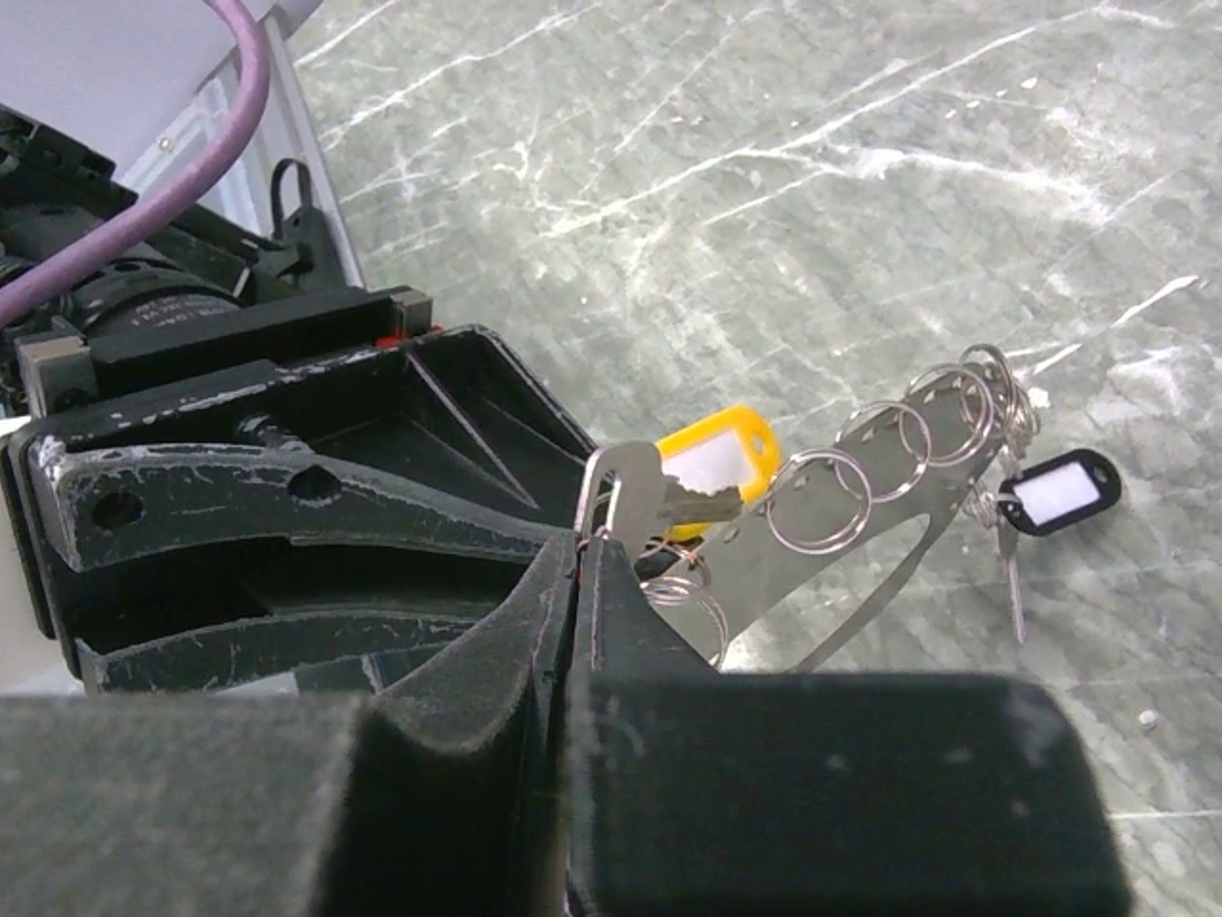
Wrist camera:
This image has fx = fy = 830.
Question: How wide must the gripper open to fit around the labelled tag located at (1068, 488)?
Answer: To grasp the labelled tag located at (1068, 488), the gripper must open about 2.1 centimetres.

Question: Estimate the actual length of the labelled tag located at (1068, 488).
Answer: Measured end to end, the labelled tag located at (1068, 488) is approximately 3.6 centimetres.

